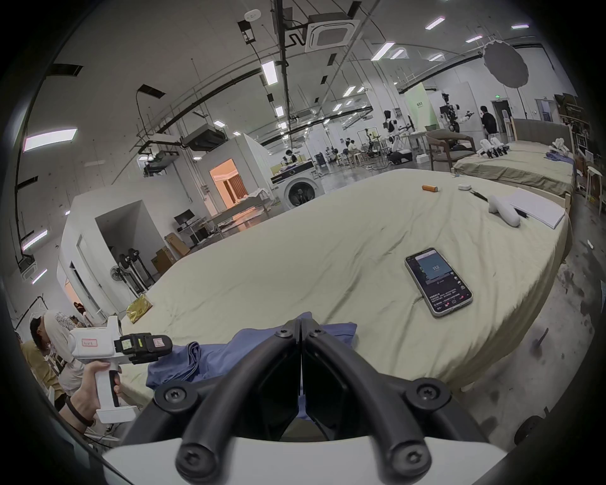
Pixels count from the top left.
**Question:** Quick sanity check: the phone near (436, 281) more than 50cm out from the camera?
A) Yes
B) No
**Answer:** B

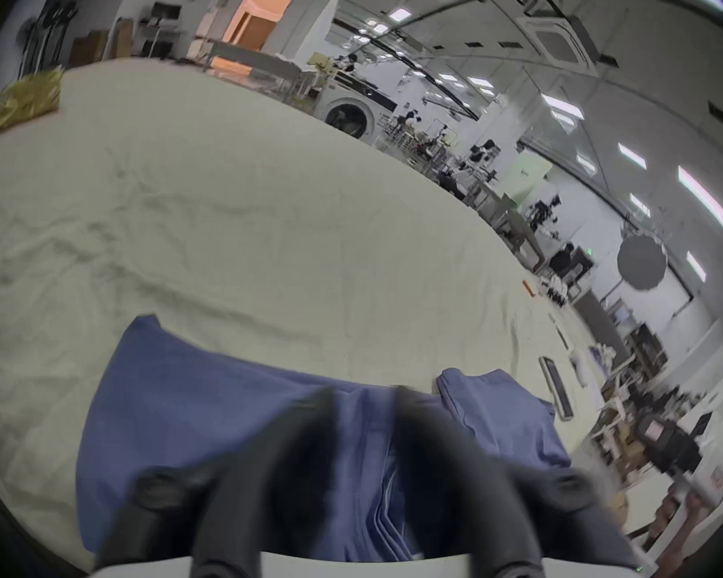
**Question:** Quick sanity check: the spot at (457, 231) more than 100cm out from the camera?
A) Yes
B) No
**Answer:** B

